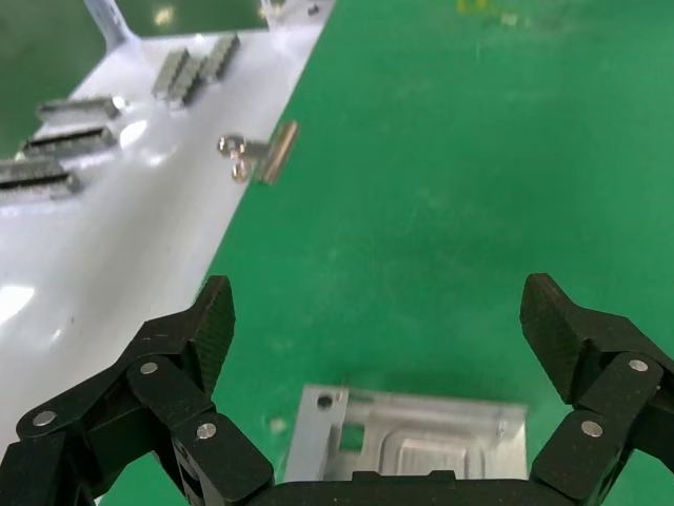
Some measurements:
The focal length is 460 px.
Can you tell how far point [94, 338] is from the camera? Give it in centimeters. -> The depth is 44.7 cm.
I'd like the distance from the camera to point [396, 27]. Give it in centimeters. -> The camera is 48.8 cm from point [396, 27].
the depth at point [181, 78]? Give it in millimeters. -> 707 mm.
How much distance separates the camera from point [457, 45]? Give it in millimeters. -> It's 451 mm away.
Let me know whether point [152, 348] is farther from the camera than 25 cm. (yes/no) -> no
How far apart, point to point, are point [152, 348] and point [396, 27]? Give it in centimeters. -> Straight line: 46.8 cm.
